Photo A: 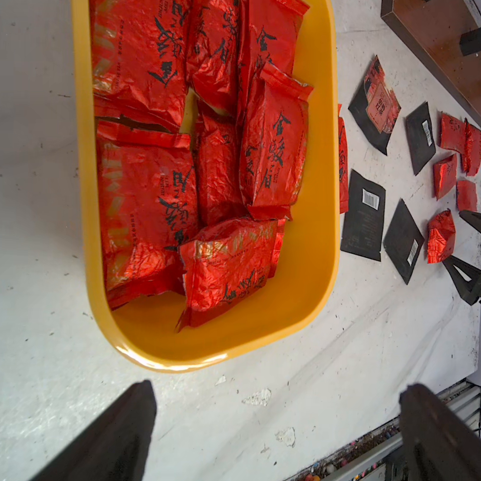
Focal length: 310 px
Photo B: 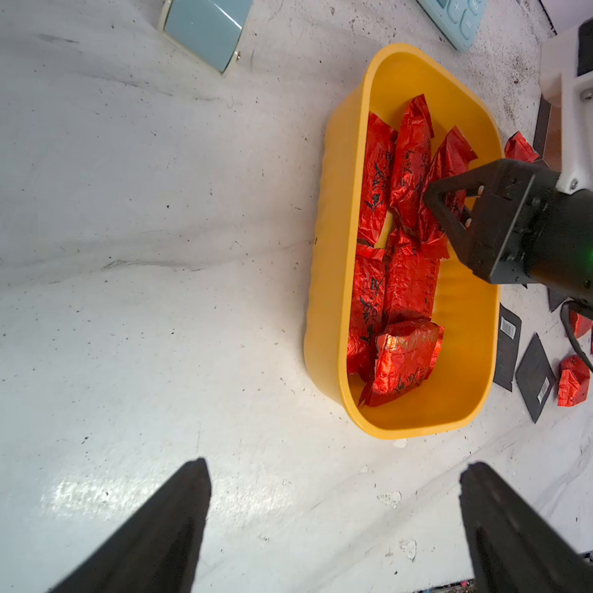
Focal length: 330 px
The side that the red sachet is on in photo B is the right.
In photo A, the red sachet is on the left.
